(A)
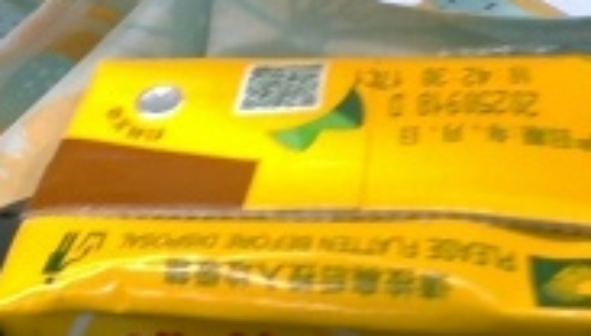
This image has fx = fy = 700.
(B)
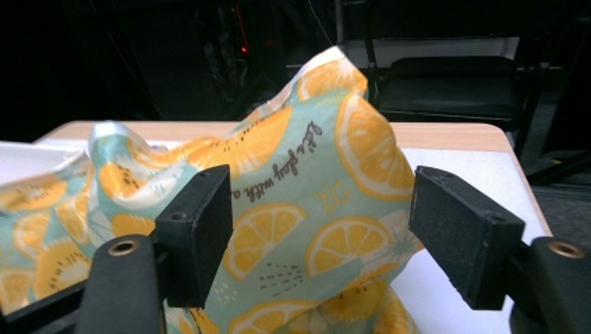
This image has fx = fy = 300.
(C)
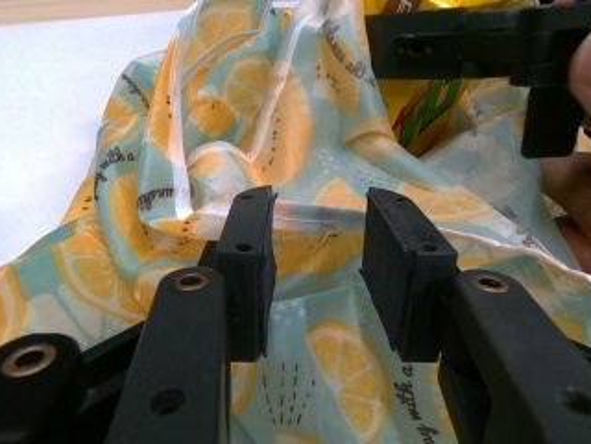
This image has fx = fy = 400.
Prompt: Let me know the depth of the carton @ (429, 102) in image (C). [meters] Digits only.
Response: 0.180

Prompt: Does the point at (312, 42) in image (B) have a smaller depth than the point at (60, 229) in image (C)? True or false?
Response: False.

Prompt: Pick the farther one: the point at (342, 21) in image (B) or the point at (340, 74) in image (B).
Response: point at (342, 21) in image (B)

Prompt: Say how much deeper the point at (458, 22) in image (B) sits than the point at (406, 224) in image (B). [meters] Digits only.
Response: 0.658

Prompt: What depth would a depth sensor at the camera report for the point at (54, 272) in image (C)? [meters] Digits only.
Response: 0.113

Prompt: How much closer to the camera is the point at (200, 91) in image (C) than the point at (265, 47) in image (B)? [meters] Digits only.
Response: 1.634

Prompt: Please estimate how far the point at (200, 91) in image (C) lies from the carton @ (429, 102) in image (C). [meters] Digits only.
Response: 0.100

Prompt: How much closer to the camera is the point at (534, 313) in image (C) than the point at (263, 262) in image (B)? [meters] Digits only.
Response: 0.033

